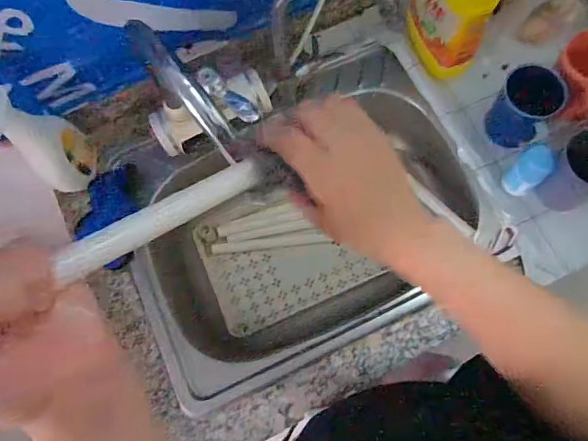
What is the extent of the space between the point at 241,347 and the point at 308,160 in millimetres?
313

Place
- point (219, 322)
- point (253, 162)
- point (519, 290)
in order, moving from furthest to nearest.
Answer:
point (219, 322) > point (519, 290) > point (253, 162)

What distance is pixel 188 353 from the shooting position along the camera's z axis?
629 mm

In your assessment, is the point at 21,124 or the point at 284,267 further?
the point at 284,267

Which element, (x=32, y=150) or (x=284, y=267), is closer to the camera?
(x=32, y=150)

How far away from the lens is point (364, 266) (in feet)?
2.430

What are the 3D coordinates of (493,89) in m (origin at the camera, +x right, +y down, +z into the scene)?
(0.316, -0.208, 0.685)

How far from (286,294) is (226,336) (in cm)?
15.8

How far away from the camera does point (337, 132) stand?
728 millimetres

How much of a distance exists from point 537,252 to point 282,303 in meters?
0.411

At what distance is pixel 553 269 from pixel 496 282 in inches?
3.57

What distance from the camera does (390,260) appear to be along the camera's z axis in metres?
0.726

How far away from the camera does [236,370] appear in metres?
0.622

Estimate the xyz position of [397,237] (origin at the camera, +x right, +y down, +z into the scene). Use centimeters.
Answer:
(16.9, 2.8, 71.9)

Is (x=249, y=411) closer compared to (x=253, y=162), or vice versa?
(x=253, y=162)

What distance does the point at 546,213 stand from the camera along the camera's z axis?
0.626 m

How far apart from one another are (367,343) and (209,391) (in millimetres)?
221

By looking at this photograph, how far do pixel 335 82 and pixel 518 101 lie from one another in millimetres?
277

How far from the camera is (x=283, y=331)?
634mm

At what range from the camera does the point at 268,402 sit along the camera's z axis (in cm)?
60.6

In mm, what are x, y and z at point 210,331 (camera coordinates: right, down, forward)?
(-117, 156, 645)

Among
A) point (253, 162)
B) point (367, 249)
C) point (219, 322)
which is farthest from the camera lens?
point (367, 249)

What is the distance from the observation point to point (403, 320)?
596mm
